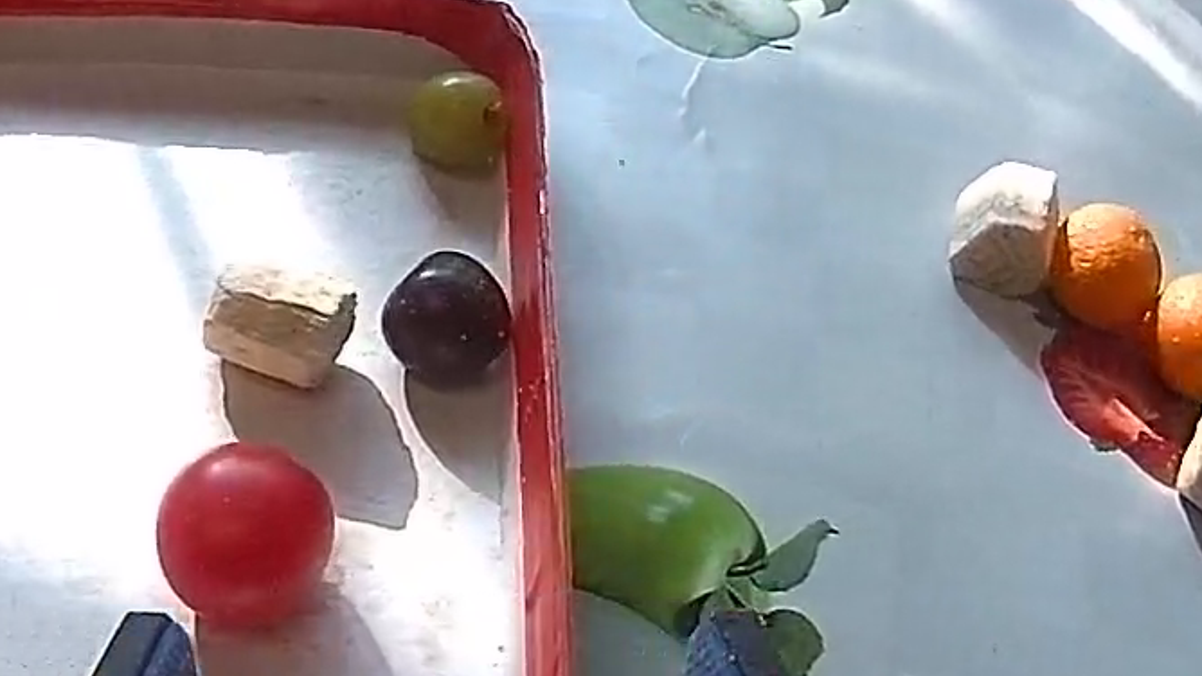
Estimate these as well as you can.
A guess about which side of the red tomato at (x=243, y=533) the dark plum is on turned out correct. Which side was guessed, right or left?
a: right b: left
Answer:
a
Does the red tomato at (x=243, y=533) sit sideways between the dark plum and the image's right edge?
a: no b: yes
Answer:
a
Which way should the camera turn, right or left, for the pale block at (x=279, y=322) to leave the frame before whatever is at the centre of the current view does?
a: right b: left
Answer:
a
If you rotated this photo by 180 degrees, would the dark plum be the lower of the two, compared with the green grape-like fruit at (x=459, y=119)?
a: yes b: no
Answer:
b
